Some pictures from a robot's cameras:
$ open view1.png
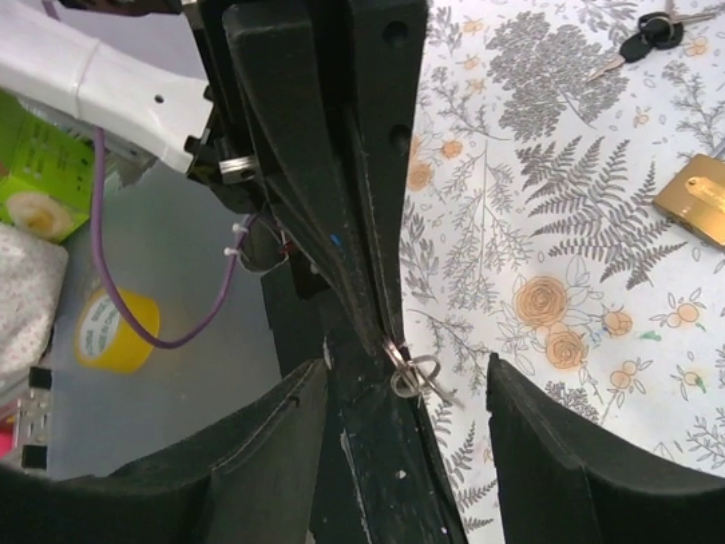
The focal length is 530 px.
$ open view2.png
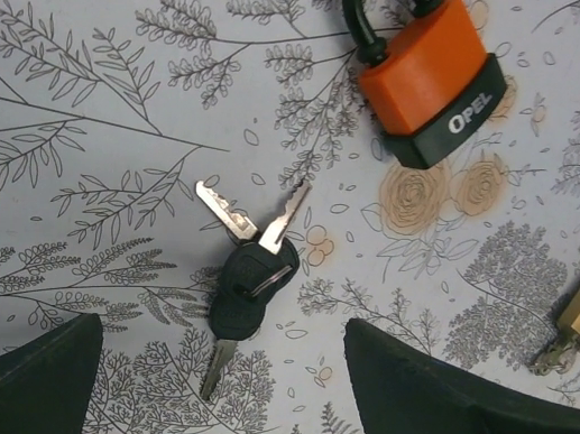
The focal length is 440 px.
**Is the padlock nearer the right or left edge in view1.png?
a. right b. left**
a. right

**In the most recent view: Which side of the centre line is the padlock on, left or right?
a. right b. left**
a. right

